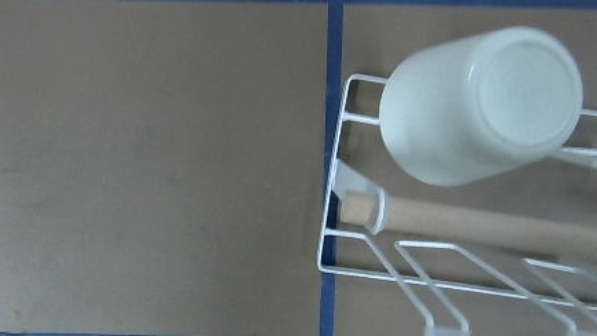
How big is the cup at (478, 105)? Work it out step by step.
Actual size: about 10.2 cm
Opposite edges: (381, 134), (580, 77)
Size in the image = sqrt((580 - 381)^2 + (134 - 77)^2) = 207 px
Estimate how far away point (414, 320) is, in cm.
45.0
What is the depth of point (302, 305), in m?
0.449
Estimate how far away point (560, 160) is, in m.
0.437
